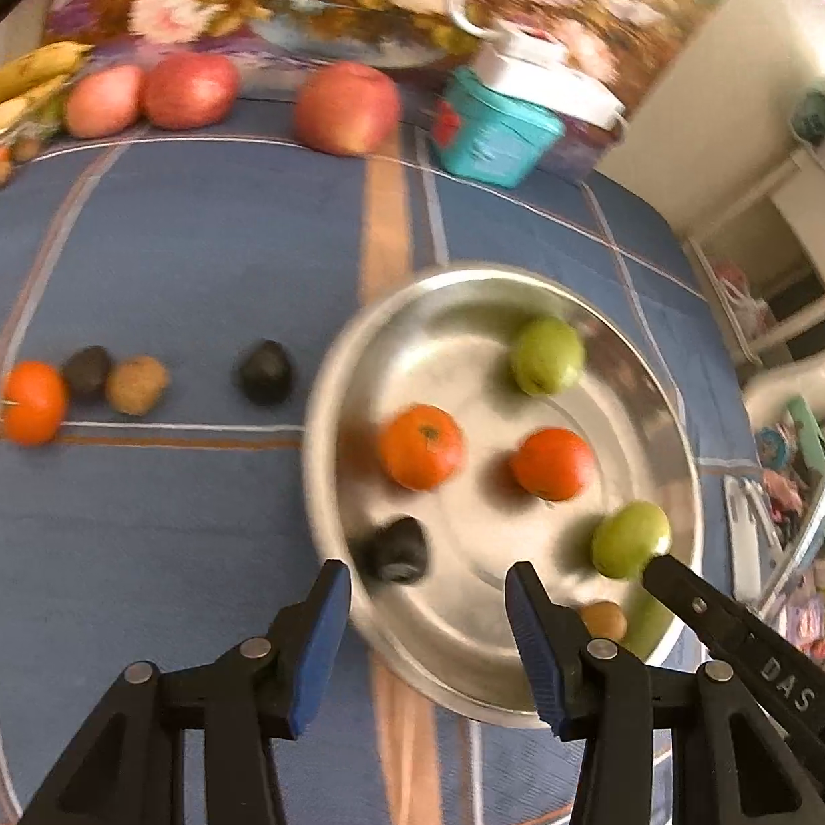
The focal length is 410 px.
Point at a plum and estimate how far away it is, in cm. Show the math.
Pixel: (395, 558)
Endpoints: (398, 518), (398, 582)
Size in the image = 582 - 518 = 64 px
True size ~ 2.5 cm
Depth = focal length * true size / size in the image = 410 * 2.5 / 64 = 16.0 cm
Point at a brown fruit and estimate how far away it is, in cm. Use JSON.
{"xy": [136, 385], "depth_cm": 13.4}
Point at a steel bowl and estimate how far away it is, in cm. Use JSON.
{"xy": [677, 420], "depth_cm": 23.2}
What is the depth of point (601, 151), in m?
0.307
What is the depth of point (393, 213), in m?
0.222
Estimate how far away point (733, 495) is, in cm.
29.3
